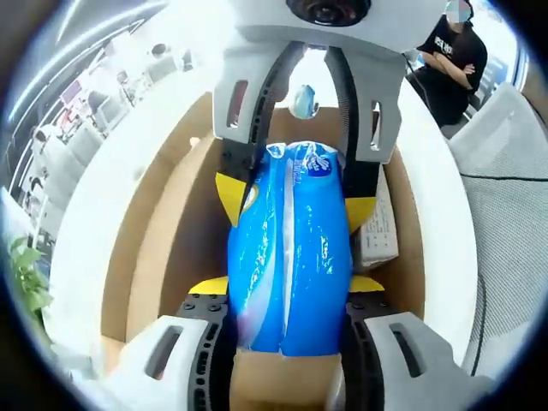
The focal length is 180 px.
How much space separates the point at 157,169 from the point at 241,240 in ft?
0.73

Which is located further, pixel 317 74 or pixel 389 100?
pixel 317 74

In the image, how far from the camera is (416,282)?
0.247ft

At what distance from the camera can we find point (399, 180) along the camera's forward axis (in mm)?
113

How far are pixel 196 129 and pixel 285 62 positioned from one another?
16.5 cm

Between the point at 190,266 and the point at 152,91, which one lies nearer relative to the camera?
the point at 190,266

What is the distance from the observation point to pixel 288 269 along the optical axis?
81mm

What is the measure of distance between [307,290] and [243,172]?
0.07m

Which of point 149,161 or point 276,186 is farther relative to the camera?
point 149,161

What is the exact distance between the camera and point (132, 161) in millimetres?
324

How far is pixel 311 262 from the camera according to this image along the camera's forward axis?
81mm

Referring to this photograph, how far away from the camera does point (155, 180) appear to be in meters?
0.22

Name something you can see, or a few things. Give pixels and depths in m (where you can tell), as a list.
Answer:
- blue tissue pack (290, 248): 0.086 m
- shoe box (163, 248)

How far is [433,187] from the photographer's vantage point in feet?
0.61

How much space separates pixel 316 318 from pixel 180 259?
0.09m

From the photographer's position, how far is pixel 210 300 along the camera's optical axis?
0.243ft

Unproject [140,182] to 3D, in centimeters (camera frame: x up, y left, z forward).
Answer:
(2.3, 19.9, 20.1)

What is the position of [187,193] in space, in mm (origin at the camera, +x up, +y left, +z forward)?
(4, 68, 120)
